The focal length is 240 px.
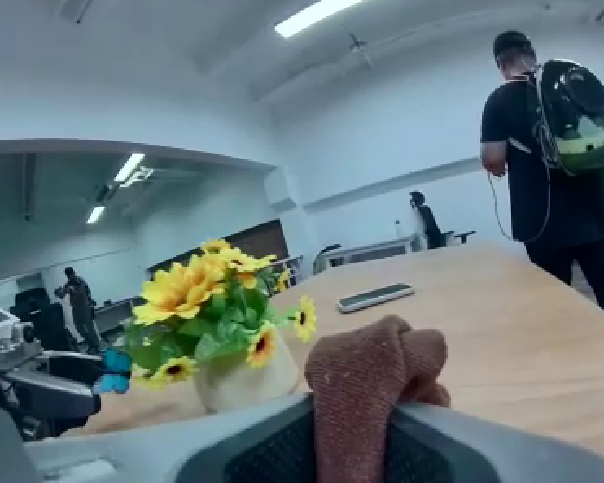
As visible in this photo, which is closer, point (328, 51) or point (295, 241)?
point (328, 51)

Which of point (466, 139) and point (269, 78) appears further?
point (269, 78)

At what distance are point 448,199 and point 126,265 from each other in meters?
6.964

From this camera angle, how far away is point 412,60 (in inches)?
103.32

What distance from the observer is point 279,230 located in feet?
13.668

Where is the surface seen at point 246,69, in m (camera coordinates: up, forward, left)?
(2.256, 2.954, 0.782)

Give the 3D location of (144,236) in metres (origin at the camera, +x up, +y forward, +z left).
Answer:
(0.204, 6.296, 4.276)

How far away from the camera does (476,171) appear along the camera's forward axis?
8.227 feet

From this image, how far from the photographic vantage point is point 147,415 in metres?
0.271

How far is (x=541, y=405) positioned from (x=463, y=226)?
319.2cm

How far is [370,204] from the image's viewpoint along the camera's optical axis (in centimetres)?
330.8

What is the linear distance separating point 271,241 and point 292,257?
735 millimetres

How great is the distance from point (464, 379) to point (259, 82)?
157.85 inches

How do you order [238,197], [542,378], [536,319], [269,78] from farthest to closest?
1. [238,197]
2. [269,78]
3. [536,319]
4. [542,378]

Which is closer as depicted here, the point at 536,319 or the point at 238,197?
the point at 536,319

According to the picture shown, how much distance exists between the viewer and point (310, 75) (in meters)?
3.061

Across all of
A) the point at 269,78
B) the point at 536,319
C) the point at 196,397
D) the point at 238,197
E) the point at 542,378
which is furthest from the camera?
the point at 238,197

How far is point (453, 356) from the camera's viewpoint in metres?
0.224

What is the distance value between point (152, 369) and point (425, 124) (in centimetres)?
340.1

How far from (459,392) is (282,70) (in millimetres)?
3875

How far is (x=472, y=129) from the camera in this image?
2410 millimetres

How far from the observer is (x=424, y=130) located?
2.728 metres

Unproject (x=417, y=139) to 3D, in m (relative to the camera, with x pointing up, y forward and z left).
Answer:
(1.334, 2.790, -1.407)
